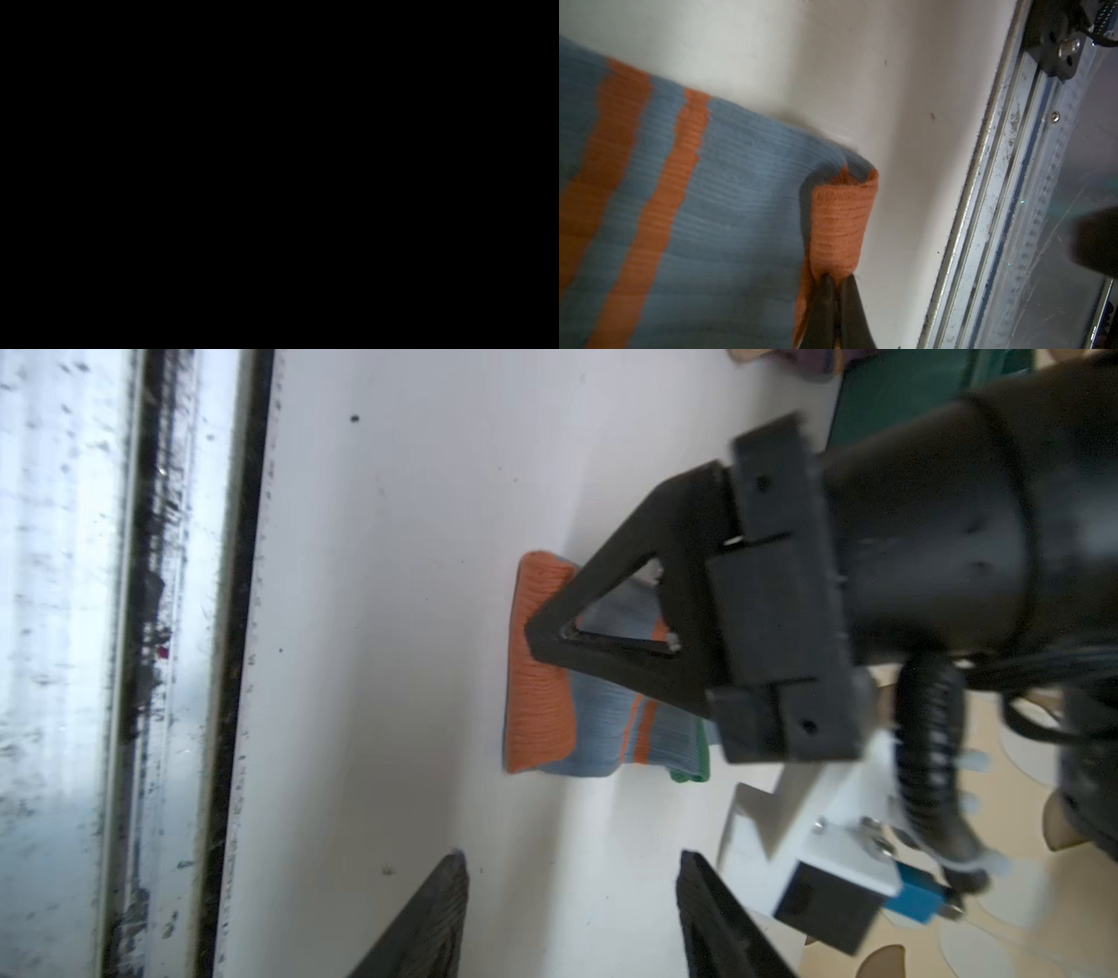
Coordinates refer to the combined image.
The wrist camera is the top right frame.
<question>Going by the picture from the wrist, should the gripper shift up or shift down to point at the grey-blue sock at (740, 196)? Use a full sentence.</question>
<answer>From the wrist cam's viewpoint, getting the tool on the grey-blue sock at (740, 196) means going up.</answer>
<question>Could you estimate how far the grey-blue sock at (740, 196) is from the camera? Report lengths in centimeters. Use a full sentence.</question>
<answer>The grey-blue sock at (740, 196) is at a depth of 7.4 centimetres.</answer>
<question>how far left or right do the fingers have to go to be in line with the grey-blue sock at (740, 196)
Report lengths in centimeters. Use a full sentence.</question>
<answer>Laterally, the grey-blue sock at (740, 196) lies away from the gripper tips by 3.6 centimetres left.</answer>
